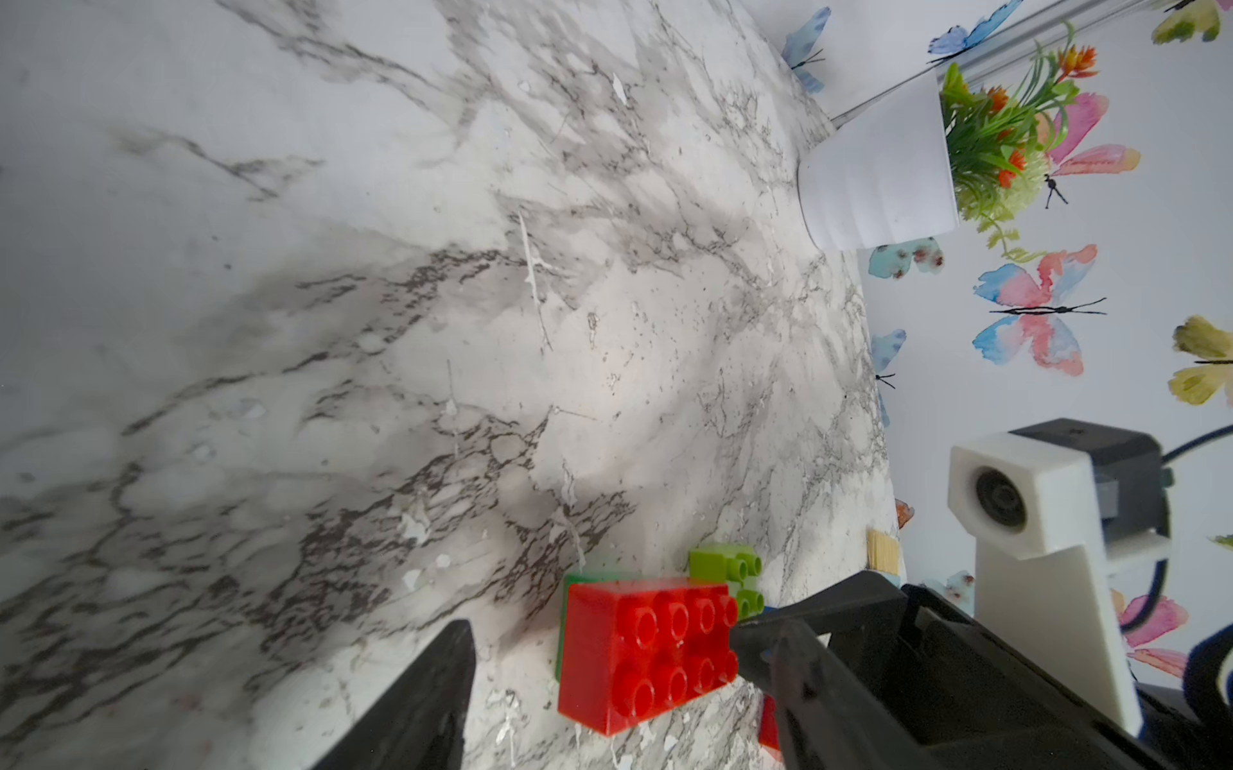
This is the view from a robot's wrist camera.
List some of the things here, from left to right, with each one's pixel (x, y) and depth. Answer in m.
1. white flower pot: [883, 177], 0.367 m
2. artificial flower plant: [999, 141], 0.335 m

